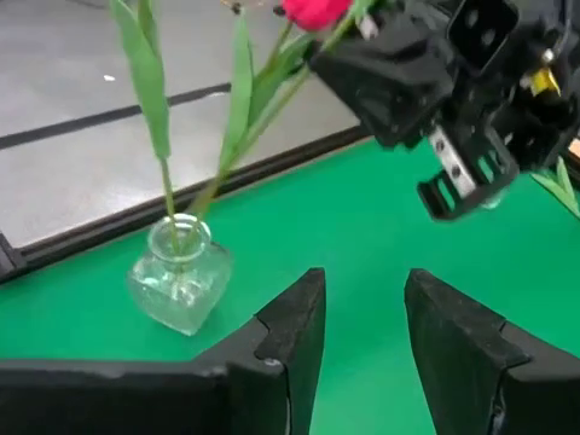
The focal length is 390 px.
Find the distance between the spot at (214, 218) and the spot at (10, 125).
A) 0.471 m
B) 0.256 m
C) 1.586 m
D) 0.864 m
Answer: C
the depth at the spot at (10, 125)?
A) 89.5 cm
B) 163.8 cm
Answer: B
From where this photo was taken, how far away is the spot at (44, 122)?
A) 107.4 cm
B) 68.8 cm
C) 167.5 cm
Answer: C
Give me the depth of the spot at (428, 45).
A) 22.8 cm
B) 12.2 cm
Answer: A
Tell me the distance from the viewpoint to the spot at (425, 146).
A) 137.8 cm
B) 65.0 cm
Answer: B
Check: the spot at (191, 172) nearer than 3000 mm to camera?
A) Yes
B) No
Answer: A
